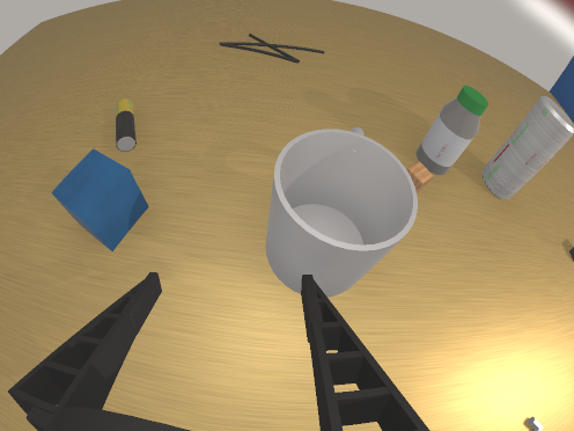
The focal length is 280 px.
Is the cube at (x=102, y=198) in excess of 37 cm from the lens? no
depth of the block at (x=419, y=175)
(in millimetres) Somewhere near 245 mm.
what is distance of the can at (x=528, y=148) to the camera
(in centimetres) It's roughly 21.5 cm from the lens.
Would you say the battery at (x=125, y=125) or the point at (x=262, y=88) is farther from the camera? Probably the point at (x=262, y=88).
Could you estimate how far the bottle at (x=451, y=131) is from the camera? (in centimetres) 23.2 cm.
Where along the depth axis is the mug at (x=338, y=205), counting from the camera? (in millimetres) That's 227 mm.
